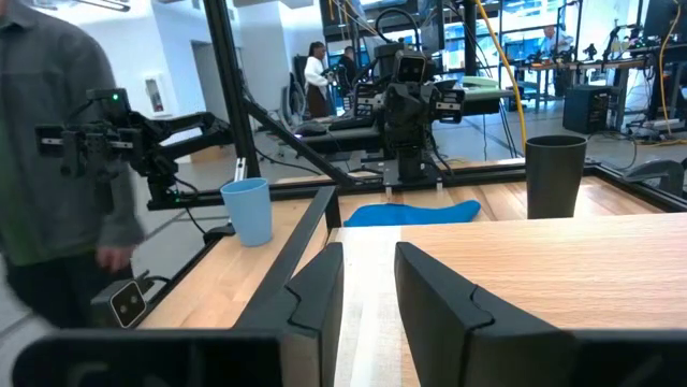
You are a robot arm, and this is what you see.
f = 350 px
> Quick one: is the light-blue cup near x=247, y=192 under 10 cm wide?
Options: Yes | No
Yes
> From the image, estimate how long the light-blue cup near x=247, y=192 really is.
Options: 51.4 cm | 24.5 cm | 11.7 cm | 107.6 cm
11.7 cm
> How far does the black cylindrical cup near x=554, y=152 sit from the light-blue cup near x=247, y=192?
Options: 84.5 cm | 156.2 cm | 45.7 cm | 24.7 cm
45.7 cm
